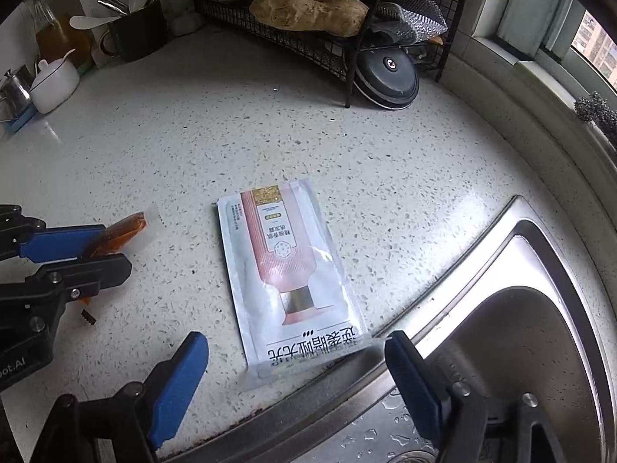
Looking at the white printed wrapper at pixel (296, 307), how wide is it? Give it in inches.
~2.6 in.

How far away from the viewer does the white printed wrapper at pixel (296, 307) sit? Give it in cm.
~14.2 cm.

